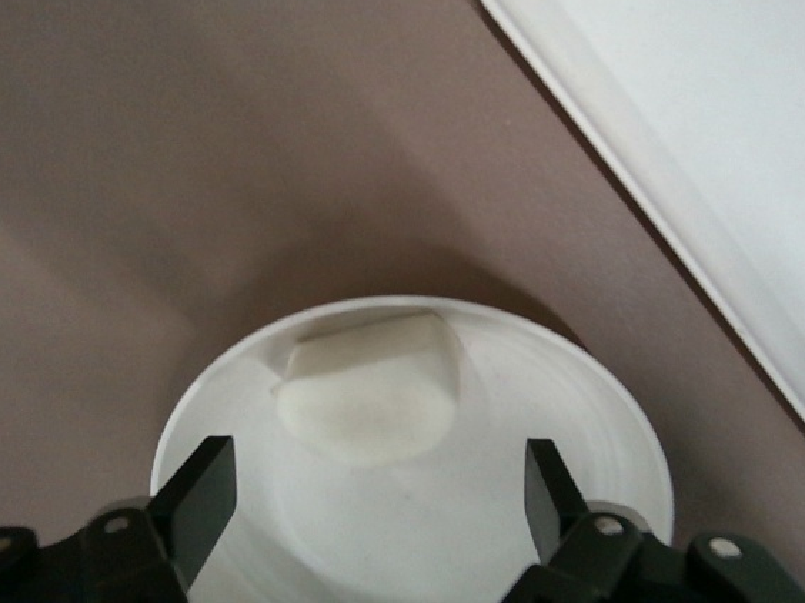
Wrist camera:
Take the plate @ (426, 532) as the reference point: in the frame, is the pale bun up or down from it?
Up.
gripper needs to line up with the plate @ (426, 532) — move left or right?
Right.
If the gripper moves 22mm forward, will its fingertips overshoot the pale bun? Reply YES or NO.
NO.
